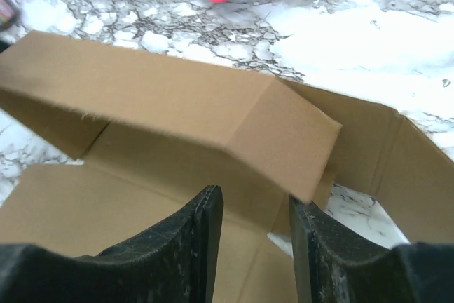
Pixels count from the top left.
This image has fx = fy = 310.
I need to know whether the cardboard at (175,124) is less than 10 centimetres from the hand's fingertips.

yes

